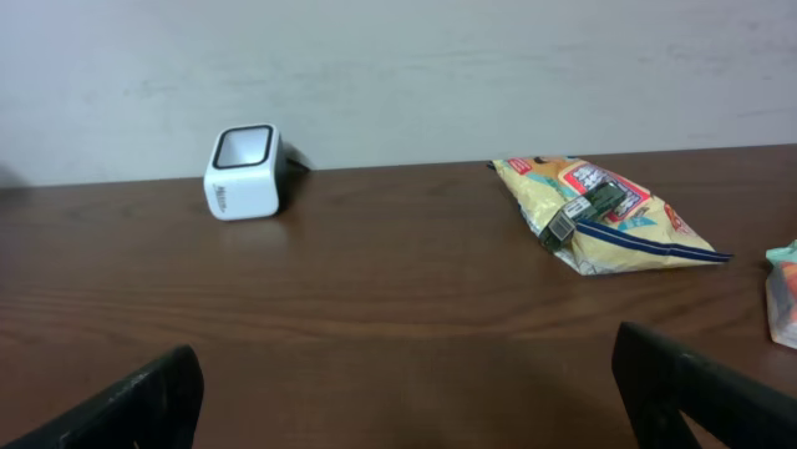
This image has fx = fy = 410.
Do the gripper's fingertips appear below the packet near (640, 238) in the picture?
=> Yep.
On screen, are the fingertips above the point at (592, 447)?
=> Yep.
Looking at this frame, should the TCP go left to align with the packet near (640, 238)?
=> Nope.
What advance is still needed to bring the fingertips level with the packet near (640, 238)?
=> 9.1in.
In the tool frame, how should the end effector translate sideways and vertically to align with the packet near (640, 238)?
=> Right by 8.1in, down by 3.2in.
